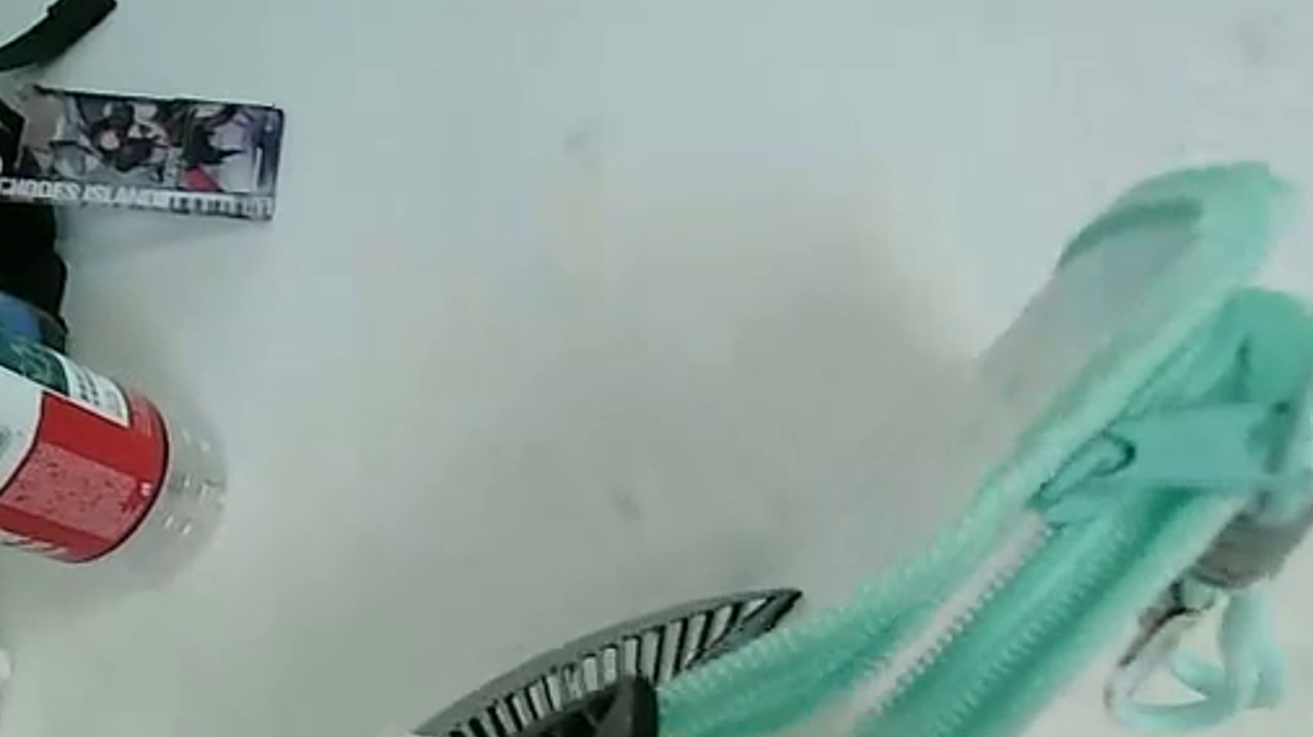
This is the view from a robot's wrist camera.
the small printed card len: 9.3 cm
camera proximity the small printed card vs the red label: The red label
